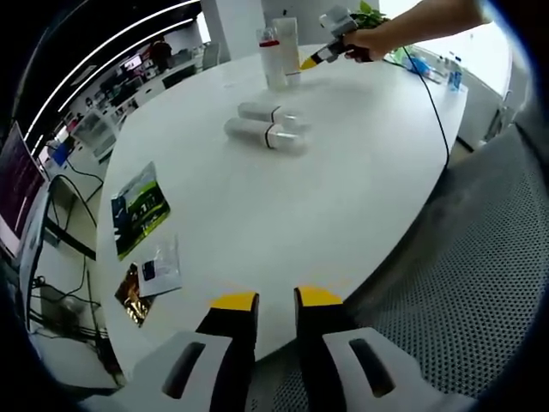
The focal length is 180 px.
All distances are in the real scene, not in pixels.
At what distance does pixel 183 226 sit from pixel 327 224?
0.160m

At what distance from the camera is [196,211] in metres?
0.202

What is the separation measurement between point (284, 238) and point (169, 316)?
0.145m

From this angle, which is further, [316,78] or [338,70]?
[338,70]

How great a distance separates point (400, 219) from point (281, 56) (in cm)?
38.2

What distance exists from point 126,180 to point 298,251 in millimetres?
360

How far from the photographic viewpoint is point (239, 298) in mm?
90

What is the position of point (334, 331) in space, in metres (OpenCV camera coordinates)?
(0.024, 0.054, 0.062)

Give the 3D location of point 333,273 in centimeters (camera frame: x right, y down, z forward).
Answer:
(4.8, 5.8, 14.4)

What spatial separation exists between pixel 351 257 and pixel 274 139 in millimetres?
170

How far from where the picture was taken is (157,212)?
208 millimetres

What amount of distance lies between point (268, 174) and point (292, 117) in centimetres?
10.6

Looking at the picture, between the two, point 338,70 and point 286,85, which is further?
point 338,70

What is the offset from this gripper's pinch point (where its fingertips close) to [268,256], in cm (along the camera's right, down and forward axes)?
(-0.5, -0.5, 3.7)

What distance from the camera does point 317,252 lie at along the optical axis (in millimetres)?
156

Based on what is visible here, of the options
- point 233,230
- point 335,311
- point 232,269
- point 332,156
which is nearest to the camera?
point 335,311

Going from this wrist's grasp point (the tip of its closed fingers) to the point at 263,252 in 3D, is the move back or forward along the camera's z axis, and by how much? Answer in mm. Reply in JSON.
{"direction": "forward", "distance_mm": 39}

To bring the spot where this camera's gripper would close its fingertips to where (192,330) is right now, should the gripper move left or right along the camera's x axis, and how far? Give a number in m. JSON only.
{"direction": "left", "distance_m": 0.077}

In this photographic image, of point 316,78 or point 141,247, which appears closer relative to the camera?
point 141,247

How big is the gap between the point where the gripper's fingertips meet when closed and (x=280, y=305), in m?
0.034

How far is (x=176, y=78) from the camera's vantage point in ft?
5.268

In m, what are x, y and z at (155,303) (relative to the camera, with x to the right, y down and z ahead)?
(-0.131, 0.105, 0.142)

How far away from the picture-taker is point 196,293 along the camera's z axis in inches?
5.79

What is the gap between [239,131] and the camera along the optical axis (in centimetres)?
24.9

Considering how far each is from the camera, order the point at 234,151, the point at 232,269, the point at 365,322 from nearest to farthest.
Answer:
the point at 365,322, the point at 232,269, the point at 234,151

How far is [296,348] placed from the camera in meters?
0.113

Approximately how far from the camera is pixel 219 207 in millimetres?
200
